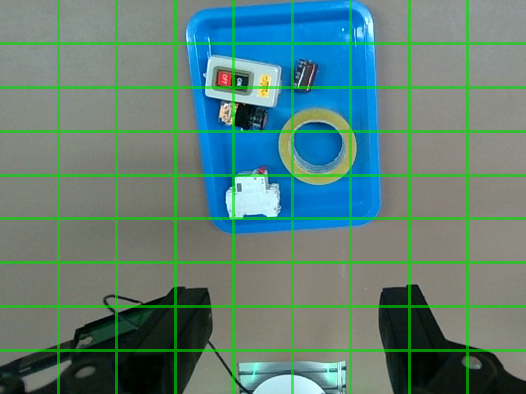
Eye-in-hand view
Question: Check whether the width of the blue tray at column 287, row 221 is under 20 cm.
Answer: nope

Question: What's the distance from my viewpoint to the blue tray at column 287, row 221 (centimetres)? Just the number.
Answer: 60.0

